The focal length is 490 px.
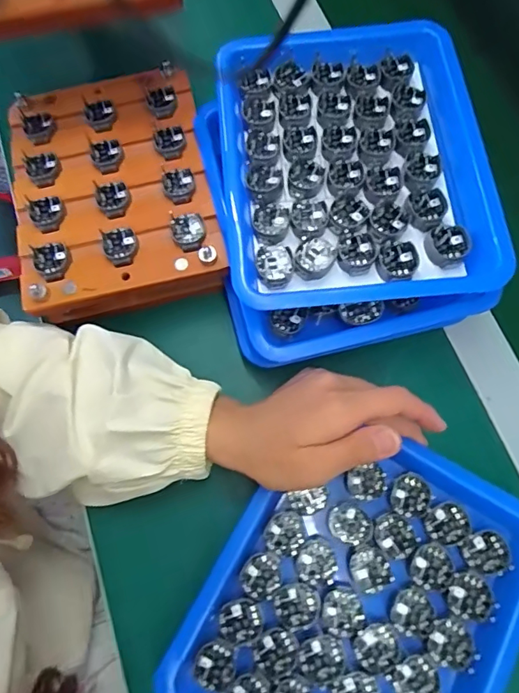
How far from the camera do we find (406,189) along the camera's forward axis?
33.4cm

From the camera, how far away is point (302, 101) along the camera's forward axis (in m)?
0.352

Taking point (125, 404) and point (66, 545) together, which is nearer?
point (125, 404)

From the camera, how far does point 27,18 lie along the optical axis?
277mm

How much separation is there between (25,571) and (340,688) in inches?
11.06

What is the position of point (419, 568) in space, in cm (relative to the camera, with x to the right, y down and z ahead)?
(10.1, 13.9, 33.5)

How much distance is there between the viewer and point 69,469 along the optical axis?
1.011 feet

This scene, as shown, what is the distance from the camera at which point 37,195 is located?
1.156 ft

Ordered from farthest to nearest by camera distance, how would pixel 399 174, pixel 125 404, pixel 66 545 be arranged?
pixel 66 545, pixel 399 174, pixel 125 404

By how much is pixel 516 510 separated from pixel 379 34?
34.6 centimetres

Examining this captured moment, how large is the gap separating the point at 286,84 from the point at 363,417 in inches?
9.90

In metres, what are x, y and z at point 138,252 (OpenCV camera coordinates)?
(-0.088, -0.070, 0.341)

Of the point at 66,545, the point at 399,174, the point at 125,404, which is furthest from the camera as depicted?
the point at 66,545

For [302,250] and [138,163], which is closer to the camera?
[302,250]

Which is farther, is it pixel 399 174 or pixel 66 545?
pixel 66 545

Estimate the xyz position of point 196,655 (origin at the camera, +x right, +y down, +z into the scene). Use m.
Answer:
(-0.041, 0.190, 0.321)

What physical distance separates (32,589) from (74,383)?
0.775ft

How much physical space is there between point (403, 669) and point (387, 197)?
0.979 feet

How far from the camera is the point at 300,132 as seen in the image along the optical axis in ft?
1.132

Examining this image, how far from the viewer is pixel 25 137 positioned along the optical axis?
36.0 centimetres

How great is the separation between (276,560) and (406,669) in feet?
0.320

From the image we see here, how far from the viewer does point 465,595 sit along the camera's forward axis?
331mm

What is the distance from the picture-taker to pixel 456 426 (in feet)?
1.239
